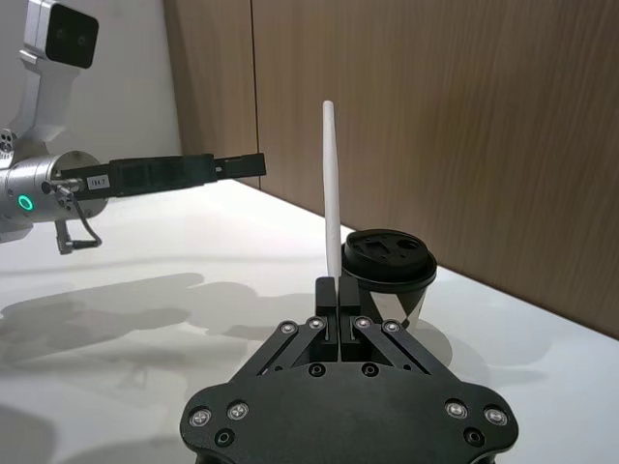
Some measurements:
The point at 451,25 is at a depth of 42.1 cm.
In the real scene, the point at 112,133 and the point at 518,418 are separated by 99.1 cm, point to point.
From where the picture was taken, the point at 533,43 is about 36.9 cm away.
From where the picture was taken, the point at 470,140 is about 43.9 cm away.
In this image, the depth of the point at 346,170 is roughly 59.5 cm.
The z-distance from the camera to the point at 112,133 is 93.2 cm.
